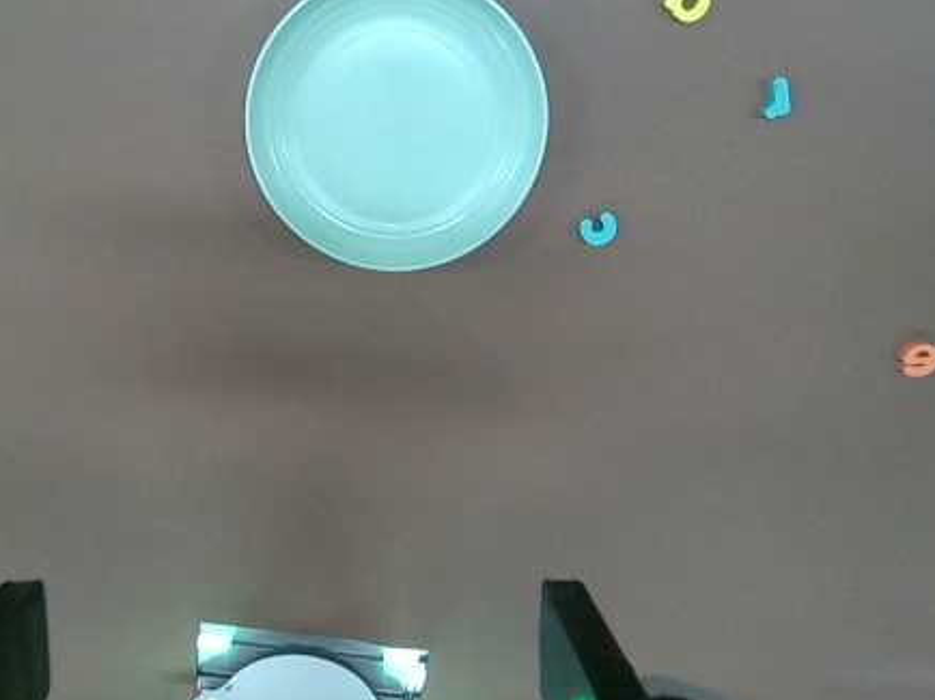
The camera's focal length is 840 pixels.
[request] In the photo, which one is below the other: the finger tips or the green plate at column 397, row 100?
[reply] The finger tips.
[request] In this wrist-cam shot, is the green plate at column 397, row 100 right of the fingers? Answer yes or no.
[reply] Yes.
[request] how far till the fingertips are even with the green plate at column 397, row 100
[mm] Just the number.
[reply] 408
